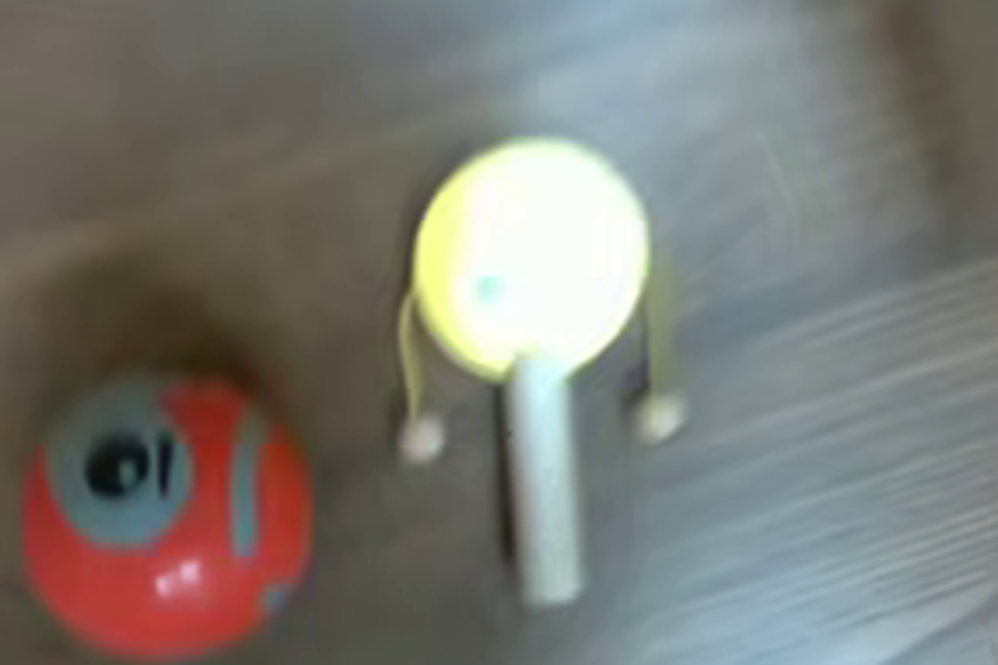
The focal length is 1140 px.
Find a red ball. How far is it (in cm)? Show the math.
Pixel: (169, 488)
Edges: (26, 518), (309, 518)
Apparent size = 309 − 26 = 283 px
Physical size ≈ 5.3 cm
Depth = focal length × physical size ÷ apparent size = 1140 × 5.3 ÷ 283 = 21.3 cm
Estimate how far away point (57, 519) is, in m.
0.211
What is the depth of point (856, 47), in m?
0.254
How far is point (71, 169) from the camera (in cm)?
24.8
